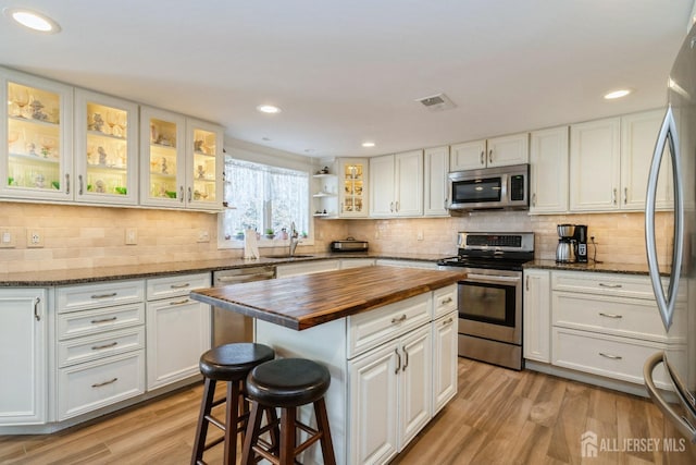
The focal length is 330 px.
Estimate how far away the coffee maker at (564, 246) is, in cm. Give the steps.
Edges: (565, 223), (565, 263)
Actual span ≈ 38.0 cm
Apparent span = 263 − 223 = 40 px
Depth = focal length × actual span ÷ apparent span = 330 × 38.0 ÷ 40 = 313.5 cm
